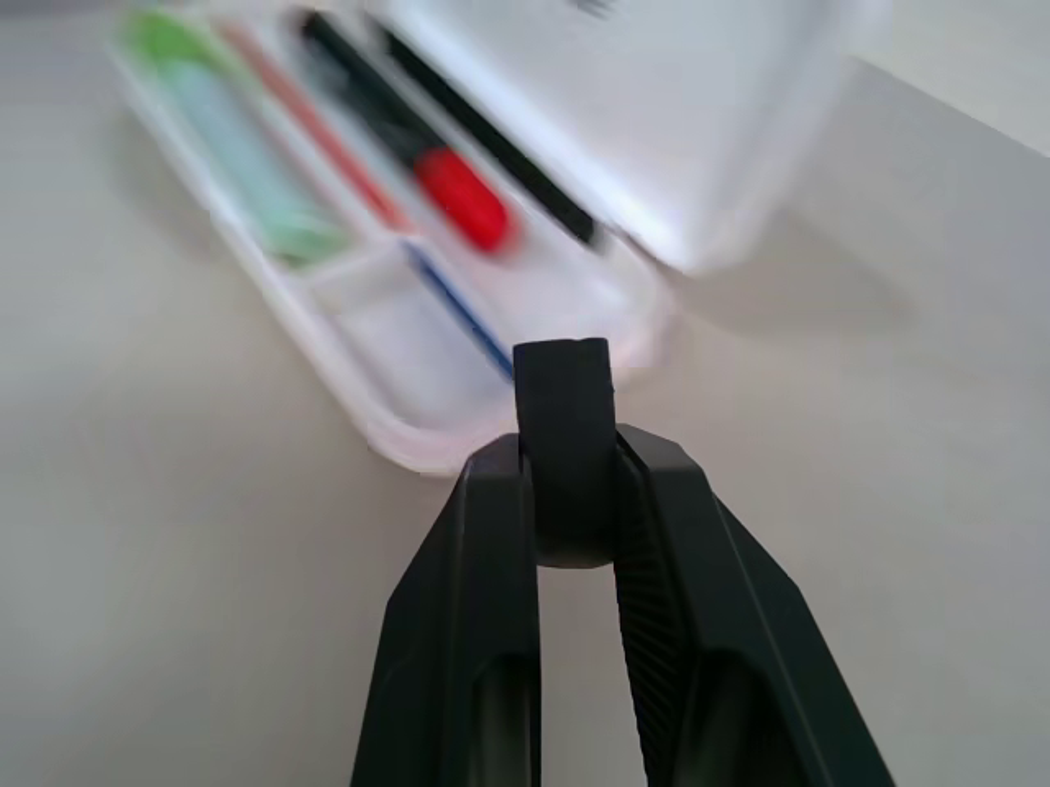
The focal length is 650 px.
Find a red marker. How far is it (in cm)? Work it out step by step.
Pixel: (443, 172)
Edge pixels: (386, 146), (419, 117)
Size in the image = √((419 - 386)² + (146 - 117)²) = 44 px
True size ≈ 1.5 cm
Distance from the camera = focal length × true size / size in the image = 650 × 1.5 / 44 = 22.2 cm
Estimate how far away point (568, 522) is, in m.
0.085
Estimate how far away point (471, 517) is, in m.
0.070
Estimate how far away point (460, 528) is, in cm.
6.9
